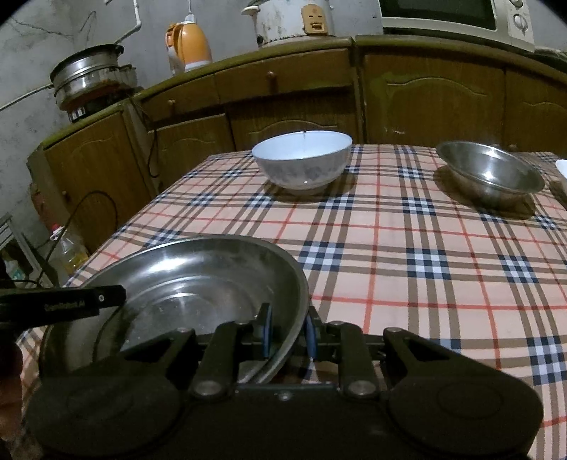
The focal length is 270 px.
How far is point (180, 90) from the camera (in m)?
0.665
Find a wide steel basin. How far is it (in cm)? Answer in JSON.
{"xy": [184, 280], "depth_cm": 21.3}
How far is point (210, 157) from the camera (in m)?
0.565
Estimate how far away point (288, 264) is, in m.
0.169
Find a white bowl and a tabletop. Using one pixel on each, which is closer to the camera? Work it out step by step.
White bowl: at (301, 159), depth ≈ 26.9 cm
Tabletop: at (408, 269), depth ≈ 20.8 cm
Depths: 20.8 < 26.9
Closer: tabletop
